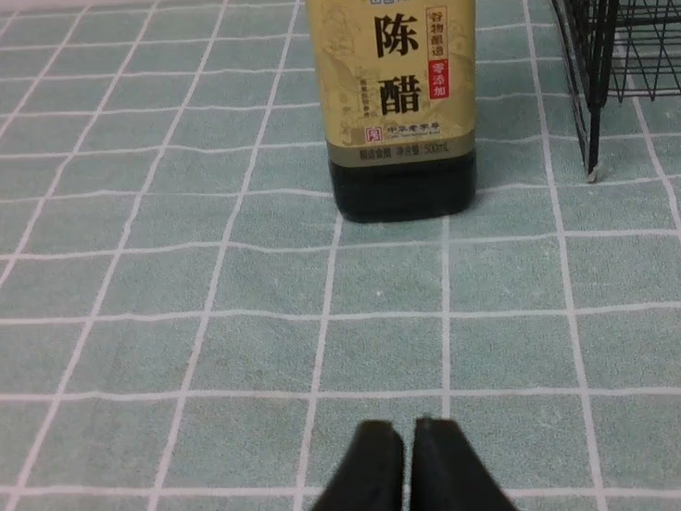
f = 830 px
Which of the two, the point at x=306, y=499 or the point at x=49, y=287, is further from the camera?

The point at x=49, y=287

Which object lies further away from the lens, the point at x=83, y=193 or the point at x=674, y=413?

The point at x=83, y=193

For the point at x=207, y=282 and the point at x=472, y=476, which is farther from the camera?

The point at x=207, y=282

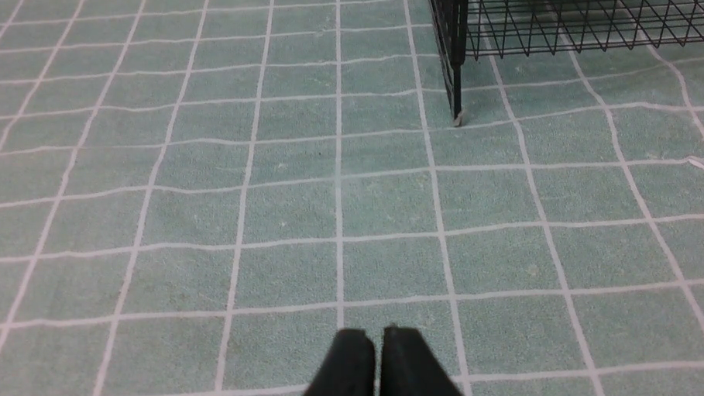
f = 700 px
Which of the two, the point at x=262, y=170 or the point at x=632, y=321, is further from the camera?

The point at x=262, y=170

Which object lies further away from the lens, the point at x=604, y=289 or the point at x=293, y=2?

The point at x=293, y=2

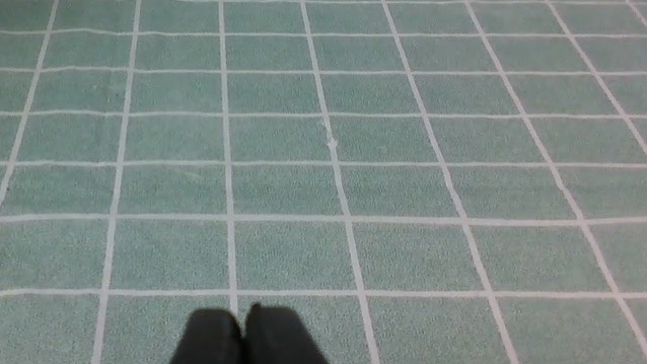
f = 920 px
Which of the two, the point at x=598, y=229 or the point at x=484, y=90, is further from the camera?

The point at x=484, y=90

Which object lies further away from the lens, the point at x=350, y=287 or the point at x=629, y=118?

The point at x=629, y=118

